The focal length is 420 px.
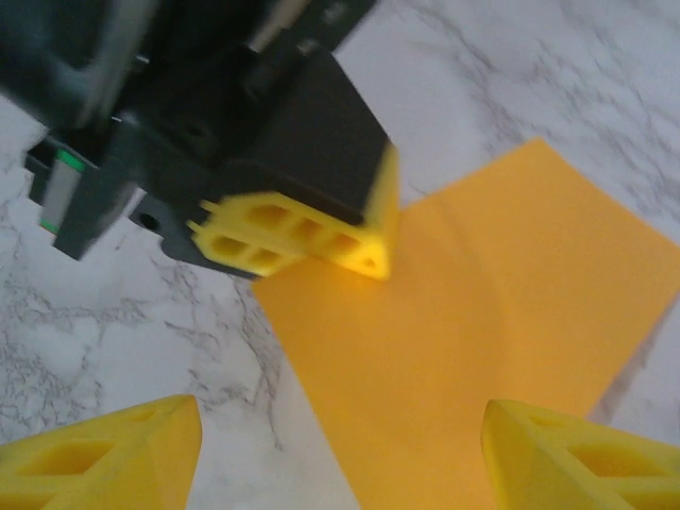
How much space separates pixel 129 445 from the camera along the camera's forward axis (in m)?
0.068

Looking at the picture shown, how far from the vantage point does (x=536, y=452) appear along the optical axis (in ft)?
0.227

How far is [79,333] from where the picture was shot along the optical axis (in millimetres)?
194

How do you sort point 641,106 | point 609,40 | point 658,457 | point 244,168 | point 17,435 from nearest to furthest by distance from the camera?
point 658,457 < point 244,168 < point 17,435 < point 641,106 < point 609,40

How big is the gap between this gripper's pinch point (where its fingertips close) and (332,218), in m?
0.047

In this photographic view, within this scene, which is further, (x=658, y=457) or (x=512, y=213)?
(x=512, y=213)

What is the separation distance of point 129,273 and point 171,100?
152 millimetres

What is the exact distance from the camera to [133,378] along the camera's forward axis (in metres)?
0.180

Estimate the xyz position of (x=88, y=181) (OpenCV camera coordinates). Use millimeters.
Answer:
(-58, -18, 96)

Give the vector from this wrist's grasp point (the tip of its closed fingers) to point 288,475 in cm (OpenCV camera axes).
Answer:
(-2.0, 4.5, 6.2)

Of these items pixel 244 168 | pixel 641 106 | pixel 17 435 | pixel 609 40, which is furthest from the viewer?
pixel 609 40

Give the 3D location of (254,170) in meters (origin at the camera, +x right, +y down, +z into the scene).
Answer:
(-0.018, -0.019, 0.088)

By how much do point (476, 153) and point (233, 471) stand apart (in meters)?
0.207

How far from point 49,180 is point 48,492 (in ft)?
0.248

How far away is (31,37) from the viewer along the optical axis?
0.079m

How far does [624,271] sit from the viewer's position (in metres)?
0.195

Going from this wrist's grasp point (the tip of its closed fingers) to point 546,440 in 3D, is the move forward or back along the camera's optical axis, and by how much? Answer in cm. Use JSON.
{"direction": "back", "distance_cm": 2.3}

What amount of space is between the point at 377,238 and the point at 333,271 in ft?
0.091

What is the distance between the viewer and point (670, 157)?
236mm

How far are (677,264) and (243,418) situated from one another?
21.1cm

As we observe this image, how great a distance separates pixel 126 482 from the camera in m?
0.064

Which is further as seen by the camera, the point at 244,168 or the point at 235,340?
the point at 235,340

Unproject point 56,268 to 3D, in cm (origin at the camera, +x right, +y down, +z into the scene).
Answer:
(-14.7, 0.5, 21.6)

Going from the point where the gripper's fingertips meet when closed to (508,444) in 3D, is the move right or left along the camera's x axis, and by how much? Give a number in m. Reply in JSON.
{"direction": "right", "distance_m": 0.032}

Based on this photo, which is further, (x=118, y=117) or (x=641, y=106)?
(x=641, y=106)

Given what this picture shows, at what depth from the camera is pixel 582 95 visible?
0.272 metres

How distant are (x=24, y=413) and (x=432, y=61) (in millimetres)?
317
